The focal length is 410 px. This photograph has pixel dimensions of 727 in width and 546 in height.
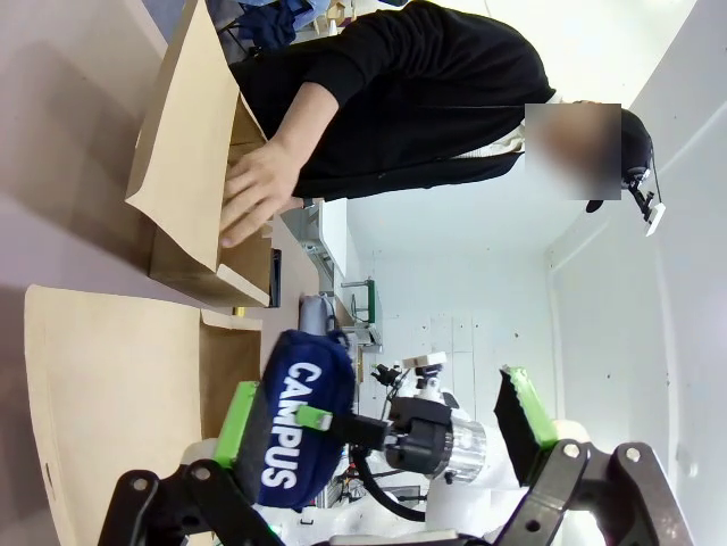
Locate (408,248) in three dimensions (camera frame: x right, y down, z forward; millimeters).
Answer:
(473, -319, 4294)

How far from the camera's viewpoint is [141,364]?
0.28 meters

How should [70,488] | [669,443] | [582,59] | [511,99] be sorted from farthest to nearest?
[582,59], [669,443], [511,99], [70,488]

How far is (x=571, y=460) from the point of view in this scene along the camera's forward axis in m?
0.09

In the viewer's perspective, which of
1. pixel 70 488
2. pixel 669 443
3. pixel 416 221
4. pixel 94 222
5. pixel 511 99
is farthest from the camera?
pixel 416 221

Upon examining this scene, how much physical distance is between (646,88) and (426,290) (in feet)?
9.27

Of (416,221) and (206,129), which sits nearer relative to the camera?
(206,129)

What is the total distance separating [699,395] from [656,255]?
0.92 m

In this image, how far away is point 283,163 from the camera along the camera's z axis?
50.4 centimetres

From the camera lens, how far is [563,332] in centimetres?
351.4

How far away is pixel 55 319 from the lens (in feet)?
0.67

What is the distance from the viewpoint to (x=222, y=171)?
1.409ft

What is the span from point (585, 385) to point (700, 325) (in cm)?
149.0

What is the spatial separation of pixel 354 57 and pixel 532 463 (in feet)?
1.95

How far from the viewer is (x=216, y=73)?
360mm

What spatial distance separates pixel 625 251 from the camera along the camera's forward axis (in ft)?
8.18

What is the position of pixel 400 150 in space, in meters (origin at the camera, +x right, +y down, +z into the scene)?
(0.069, -0.238, 0.738)

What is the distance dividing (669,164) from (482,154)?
2.01 metres

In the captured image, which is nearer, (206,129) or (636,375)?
(206,129)

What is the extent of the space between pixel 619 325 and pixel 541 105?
2475 mm

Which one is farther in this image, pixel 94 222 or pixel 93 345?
pixel 94 222

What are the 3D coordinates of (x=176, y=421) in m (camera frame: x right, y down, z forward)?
(-0.162, 0.123, 0.318)

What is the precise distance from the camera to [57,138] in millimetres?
272
